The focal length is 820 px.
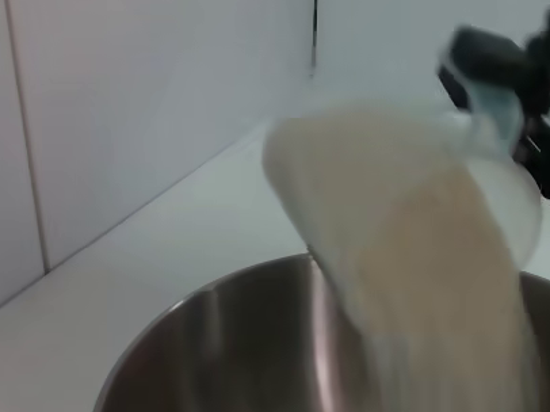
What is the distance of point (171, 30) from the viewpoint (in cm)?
59.1

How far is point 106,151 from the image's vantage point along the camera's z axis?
0.554 m

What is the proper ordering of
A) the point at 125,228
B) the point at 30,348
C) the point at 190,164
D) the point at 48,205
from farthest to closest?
1. the point at 190,164
2. the point at 125,228
3. the point at 48,205
4. the point at 30,348

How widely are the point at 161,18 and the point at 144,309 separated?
0.680 ft

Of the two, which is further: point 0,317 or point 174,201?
point 174,201

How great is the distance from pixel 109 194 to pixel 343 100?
323 mm

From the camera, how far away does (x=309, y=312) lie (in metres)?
0.391

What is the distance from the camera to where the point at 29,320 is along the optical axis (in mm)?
486

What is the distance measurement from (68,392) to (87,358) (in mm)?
28

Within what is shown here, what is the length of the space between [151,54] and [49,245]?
14.9cm

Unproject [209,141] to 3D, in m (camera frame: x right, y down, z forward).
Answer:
(-0.053, -0.052, 0.677)

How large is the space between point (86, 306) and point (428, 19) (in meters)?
0.435

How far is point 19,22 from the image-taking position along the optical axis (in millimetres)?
460

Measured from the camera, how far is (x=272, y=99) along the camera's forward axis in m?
0.769

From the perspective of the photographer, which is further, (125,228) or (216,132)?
(216,132)

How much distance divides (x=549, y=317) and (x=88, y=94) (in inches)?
12.28

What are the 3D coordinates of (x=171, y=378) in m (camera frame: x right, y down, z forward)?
(-0.043, 0.072, 0.342)

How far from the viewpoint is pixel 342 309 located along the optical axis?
395 mm

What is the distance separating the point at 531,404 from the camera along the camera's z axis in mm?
365

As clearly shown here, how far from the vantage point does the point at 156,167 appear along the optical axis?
614 millimetres

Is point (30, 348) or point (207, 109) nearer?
point (30, 348)

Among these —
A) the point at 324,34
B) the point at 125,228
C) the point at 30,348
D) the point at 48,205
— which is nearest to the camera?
the point at 30,348

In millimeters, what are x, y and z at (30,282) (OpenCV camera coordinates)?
(-150, 47, 518)
